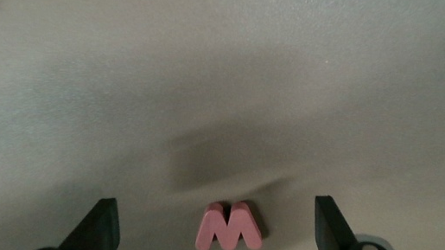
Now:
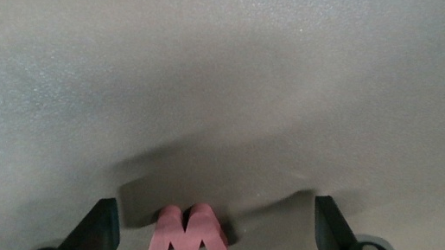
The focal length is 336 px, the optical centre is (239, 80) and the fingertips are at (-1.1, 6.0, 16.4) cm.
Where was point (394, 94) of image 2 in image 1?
[392, 99]
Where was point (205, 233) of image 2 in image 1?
[243, 227]
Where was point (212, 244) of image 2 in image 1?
[249, 236]
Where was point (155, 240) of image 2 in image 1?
[202, 230]
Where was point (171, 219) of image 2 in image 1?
[215, 214]
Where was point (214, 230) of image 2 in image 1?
[251, 224]
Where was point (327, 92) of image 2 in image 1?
[328, 95]
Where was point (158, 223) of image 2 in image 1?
[204, 217]
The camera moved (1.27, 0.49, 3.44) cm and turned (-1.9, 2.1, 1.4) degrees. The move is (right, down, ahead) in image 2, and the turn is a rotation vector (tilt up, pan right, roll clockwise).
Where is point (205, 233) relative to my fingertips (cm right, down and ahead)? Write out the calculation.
Match in image 1: (243, 227)
Lens distortion: small
Corrected for the turn = (243, 227) rotated by (1.9, -2.1, -1.4) degrees = (234, 214)
Parallax in x = 234 − 205 = 29 px
Pixels from centre = 234 − 239 = -5 px
Depth = (focal length × move right − pixels from centre × move ahead) ÷ parallax = (336 × 1.27 − (-5) × 3.44) ÷ 29 = (426.72 − (-17.2)) ÷ 29 = 443.92 ÷ 29 = 15.3 cm
Right of the camera = (x − centre x) × depth ÷ focal length = (205 − 239) × 15.3 ÷ 336 = -1.5 cm
Down from the camera = (y − centre y) × depth ÷ focal length = (233 − 80) × 15.3 ÷ 336 = 7.0 cm
Offset = (right, down, depth) − fingertips = (-1.5, 7.0, 15.3) − (-1.1, 6.0, 16.4) = (-0.4, 1.0, -1.1) cm
Between the fingers? yes
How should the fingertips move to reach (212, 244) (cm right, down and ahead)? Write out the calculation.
Match in image 1: (249, 236)
Lens distortion: small
Corrected for the turn = (249, 236) rotated by (1.9, -2.1, -1.4) degrees = (240, 222)
Parallax in x = 240 − 212 = 28 px
Pixels from centre = 240 − 239 = 1 px
Depth = (focal length × move right − pixels from centre × move ahead) ÷ parallax = (336 × 1.27 − 1 × 3.44) ÷ 28 = (426.72 − 3.44) ÷ 28 = 423.28 ÷ 28 = 15.1 cm
Right of the camera = (x − centre x) × depth ÷ focal length = (212 − 239) × 15.1 ÷ 336 = -1.2 cm
Down from the camera = (y − centre y) × depth ÷ focal length = (244 − 80) × 15.1 ÷ 336 = 7.4 cm
Offset = (right, down, depth) − fingertips = (-1.2, 7.4, 15.1) − (-1.1, 6.0, 16.4) = (-0.1, 1.4, -1.3) cm
Between the fingers? maybe
